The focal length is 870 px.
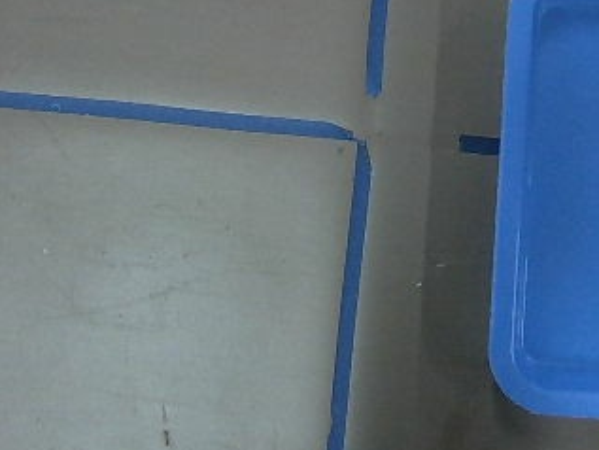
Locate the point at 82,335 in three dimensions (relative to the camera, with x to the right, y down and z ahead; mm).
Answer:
(-130, 66, 537)

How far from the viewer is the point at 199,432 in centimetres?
53.8

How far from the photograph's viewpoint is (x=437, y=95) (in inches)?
20.38

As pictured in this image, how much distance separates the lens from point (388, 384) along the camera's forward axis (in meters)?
0.530

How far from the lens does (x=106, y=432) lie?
1.774 ft

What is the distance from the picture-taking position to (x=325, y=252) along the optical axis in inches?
20.74

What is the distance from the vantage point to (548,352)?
0.524m

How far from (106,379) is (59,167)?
0.428ft

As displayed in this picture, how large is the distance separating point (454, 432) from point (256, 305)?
142 mm

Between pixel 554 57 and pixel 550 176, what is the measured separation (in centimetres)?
7.1

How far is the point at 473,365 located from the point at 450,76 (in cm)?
17.4

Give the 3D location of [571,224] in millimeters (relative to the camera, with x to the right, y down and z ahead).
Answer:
(163, -1, 519)

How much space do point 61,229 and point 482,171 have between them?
25.6 centimetres

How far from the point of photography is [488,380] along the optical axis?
52.7 centimetres

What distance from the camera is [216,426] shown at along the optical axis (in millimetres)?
537

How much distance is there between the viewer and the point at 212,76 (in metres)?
0.524

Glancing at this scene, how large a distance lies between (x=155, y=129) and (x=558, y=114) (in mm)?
242

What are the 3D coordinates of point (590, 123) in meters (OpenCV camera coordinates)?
(0.174, -0.060, 0.514)
